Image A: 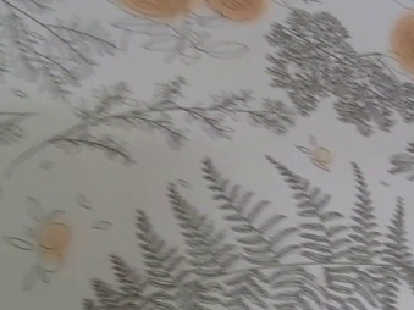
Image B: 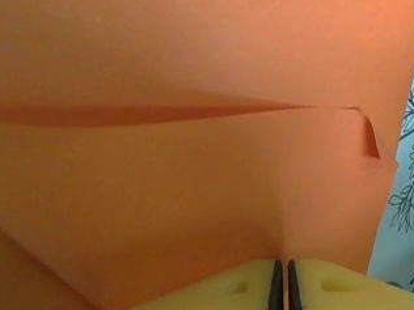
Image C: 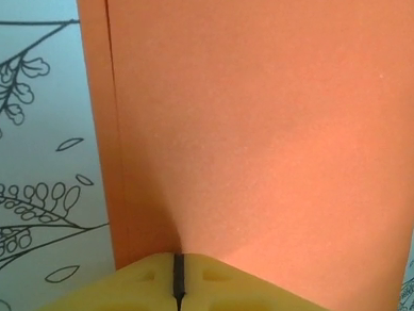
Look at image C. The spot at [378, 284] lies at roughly 15 cm from the camera.
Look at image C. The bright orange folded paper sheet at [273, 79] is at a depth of 9 cm.
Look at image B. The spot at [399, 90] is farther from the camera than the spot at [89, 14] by 4 cm.
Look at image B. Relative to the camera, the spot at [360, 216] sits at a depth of 11 cm.
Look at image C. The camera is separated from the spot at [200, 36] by 8 cm.
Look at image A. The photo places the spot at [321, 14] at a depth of 25 cm.
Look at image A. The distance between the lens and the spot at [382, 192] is 23 cm.
